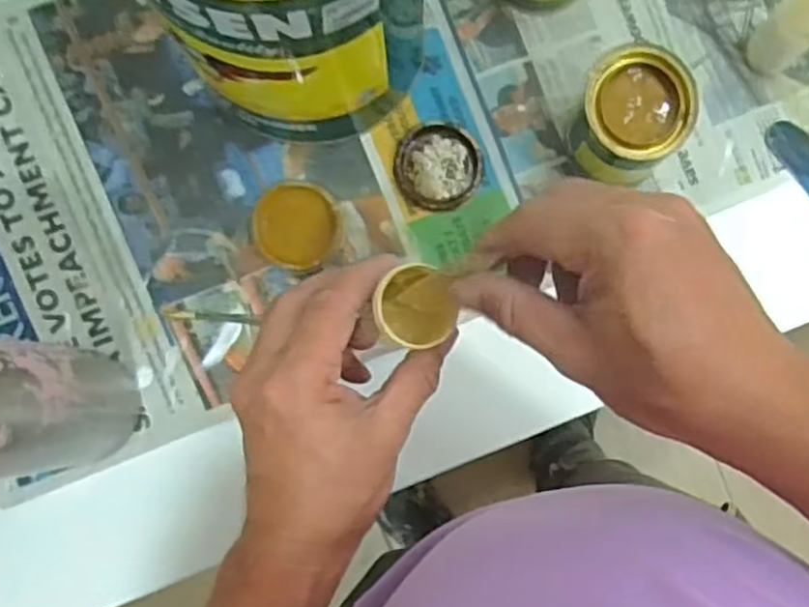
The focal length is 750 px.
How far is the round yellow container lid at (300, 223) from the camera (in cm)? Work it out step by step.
Opposite edges: (296, 182), (296, 275)
Real size: about 6.5 cm
Apparent size = 275 - 182 = 93 px
Distance = focal length * real size / apparent size = 750 * 6.5 / 93 = 52.4 cm
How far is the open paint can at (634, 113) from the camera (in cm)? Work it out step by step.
Opposite edges: (634, 42), (634, 185)
Real size: about 9.6 cm
Apparent size = 185 - 42 = 143 px
Distance = focal length * real size / apparent size = 750 * 9.6 / 143 = 50.3 cm
